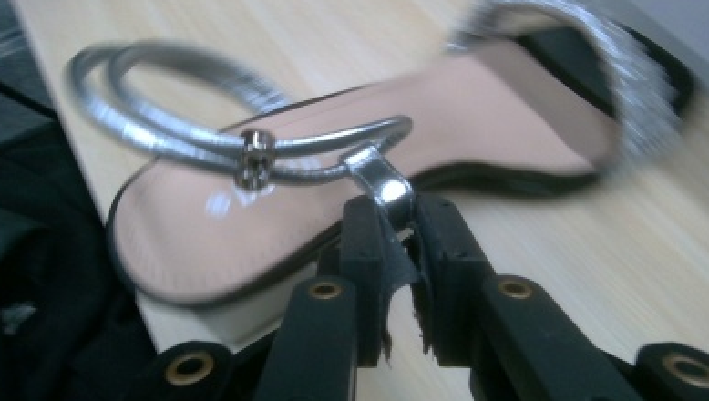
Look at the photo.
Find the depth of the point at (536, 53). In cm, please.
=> 18.2 centimetres
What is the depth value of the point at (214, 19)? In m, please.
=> 0.219 metres
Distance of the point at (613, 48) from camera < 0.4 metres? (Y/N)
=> Y
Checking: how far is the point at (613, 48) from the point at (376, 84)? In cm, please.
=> 10.5 centimetres
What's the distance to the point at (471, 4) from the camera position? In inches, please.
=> 8.7 inches
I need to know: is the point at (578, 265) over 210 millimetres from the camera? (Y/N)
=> N
